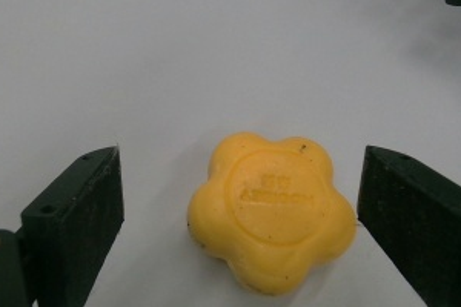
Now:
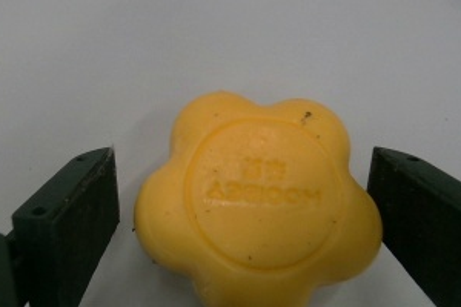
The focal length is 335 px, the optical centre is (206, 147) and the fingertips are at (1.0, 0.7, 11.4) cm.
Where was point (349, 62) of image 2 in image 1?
[333, 111]
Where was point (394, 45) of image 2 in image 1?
[366, 98]
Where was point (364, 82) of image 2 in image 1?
[345, 125]
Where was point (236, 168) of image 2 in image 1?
[258, 181]
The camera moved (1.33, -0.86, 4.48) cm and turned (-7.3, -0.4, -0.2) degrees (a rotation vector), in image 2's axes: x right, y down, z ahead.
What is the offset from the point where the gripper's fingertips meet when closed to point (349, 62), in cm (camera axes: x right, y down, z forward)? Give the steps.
Match in image 1: (333, 111)
Lens distortion: small, but the shift is too small to rely on once the turn is undone
Depth by eye ~ 13.7 cm
Right of the camera = (x - centre x) * depth / focal length = (349 - 206) * 13.7 / 335 = 5.8 cm
Down from the camera = (y - centre y) * depth / focal length = (62 - 147) * 13.7 / 335 = -3.5 cm
From the fingertips = (right, down, depth) - fingertips = (5.8, -3.5, 13.7) - (1.0, 0.7, 11.4) = (4.8, -4.2, 2.3) cm
Between the fingers? no
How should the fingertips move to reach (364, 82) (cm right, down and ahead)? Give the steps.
Match in image 1: (345, 125)
Lens distortion: small
With the camera's turn undone = (345, 125) rotated by (7.3, 0.4, 0.2) degrees = (350, 82)
Shift in x = 350 - 364 = -14 px
Pixels from centre = 350 - 206 = 144 px
Depth = (focal length * move right - pixels from centre * move ahead) / shift = (335 * 1.33 - 144 * 4.48) / (-14) = (445.55 - 645.12) / (-14) = -199.57 / (-14) = 14.3 cm
Right of the camera = (x - centre x) * depth / focal length = (364 - 206) * 14.3 / 335 = 6.7 cm
Down from the camera = (y - centre y) * depth / focal length = (82 - 147) * 14.3 / 335 = -2.8 cm
From the fingertips = (right, down, depth) - fingertips = (6.7, -2.8, 14.3) - (1.0, 0.7, 11.4) = (5.7, -3.5, 2.9) cm
Between the fingers? no
